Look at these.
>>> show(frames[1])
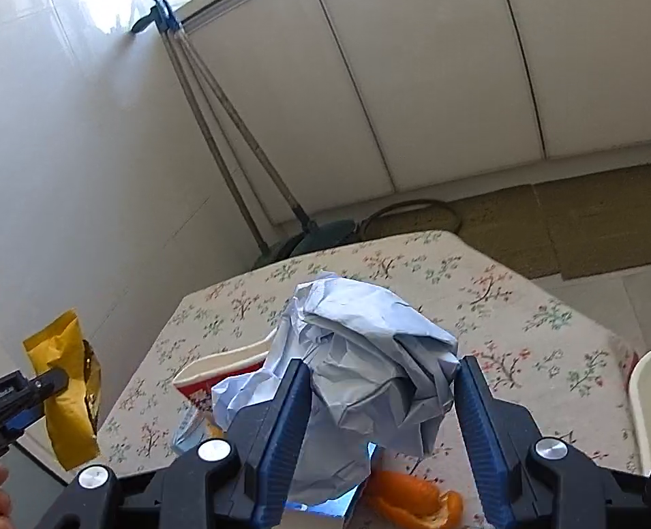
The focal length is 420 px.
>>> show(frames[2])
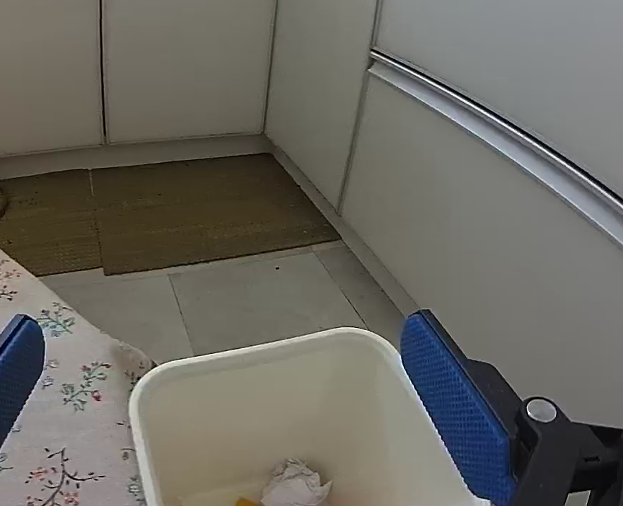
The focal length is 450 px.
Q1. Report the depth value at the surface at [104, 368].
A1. That's 31.5 cm.

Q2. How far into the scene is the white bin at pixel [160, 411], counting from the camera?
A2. Approximately 32.5 cm.

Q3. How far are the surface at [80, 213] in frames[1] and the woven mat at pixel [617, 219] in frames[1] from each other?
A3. Somewhere around 109.8 cm.

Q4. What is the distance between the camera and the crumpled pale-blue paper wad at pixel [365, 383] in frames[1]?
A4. The depth is 10.8 cm.

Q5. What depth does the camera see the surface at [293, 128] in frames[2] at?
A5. It's roughly 96.3 cm from the lens.

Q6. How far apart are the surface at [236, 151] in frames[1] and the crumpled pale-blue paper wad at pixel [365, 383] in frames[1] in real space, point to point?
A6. approx 112.1 cm

